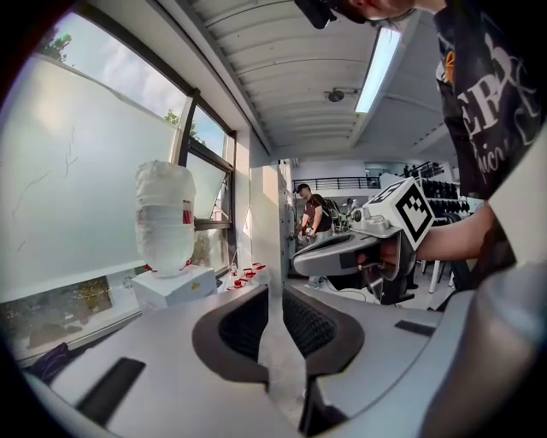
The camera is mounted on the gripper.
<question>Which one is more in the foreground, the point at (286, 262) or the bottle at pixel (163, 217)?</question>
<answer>The bottle at pixel (163, 217).</answer>
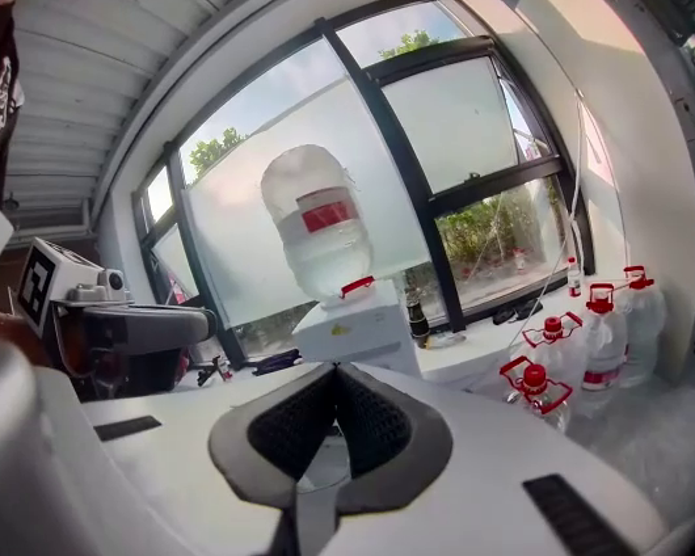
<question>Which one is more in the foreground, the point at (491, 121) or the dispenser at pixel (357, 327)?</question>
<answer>The dispenser at pixel (357, 327).</answer>
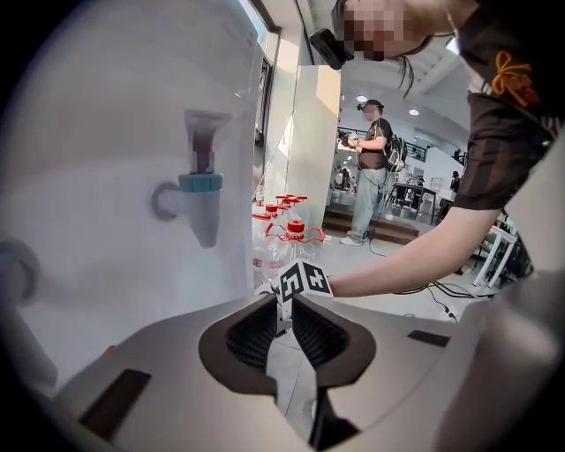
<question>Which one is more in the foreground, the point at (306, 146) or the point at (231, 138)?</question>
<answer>The point at (231, 138).</answer>
